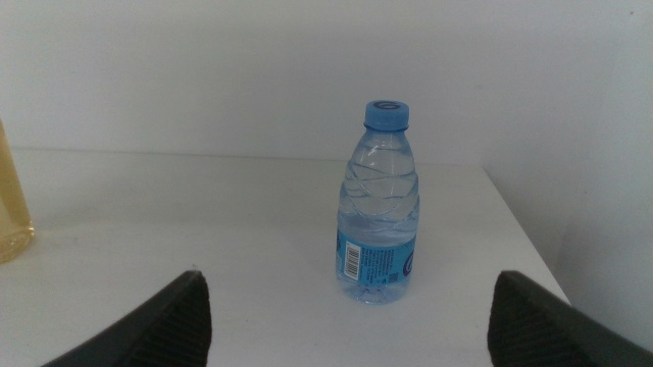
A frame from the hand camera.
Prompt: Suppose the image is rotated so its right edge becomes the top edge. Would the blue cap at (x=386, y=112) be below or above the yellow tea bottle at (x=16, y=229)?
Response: Above.

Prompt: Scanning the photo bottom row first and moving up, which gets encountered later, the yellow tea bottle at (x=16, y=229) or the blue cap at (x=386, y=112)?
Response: The blue cap.

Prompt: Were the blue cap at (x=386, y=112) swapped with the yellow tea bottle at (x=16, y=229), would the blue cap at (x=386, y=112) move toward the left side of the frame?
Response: Yes.

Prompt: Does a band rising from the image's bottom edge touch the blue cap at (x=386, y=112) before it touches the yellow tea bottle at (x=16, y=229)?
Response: No.

